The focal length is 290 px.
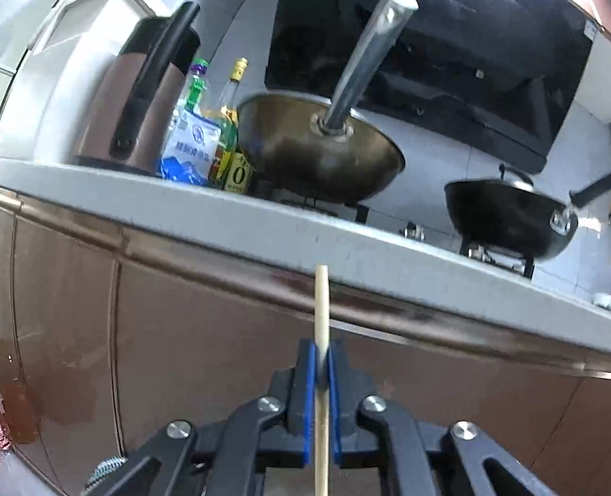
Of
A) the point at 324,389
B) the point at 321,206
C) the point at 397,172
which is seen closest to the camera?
the point at 324,389

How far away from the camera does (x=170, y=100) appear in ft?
1.21

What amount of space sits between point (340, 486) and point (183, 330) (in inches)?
9.75

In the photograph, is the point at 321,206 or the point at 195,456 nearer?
the point at 195,456

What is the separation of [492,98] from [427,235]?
0.46 metres

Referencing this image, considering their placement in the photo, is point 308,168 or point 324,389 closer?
point 324,389

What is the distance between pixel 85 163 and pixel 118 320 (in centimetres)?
22.4

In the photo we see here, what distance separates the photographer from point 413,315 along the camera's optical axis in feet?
0.76

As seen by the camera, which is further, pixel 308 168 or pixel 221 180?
pixel 221 180

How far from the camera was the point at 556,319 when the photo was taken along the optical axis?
21.0cm

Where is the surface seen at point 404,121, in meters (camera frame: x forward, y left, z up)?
(0.777, -0.287, 0.379)

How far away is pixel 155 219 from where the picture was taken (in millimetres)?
243

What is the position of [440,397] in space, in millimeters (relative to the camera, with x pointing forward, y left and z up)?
(234, -129, -142)

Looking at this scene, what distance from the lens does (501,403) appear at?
0.23 meters

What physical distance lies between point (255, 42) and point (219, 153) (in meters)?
0.55

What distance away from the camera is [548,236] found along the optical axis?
0.40m

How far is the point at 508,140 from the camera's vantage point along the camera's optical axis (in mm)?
680

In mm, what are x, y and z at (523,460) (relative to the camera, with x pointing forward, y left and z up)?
(229, -291, -281)

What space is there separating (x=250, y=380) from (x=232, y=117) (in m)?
0.57

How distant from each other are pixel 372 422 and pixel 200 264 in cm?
21.2

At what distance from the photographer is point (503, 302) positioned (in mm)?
216

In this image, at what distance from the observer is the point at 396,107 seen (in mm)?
732

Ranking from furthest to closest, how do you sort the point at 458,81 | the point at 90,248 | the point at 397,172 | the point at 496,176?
the point at 496,176
the point at 458,81
the point at 397,172
the point at 90,248
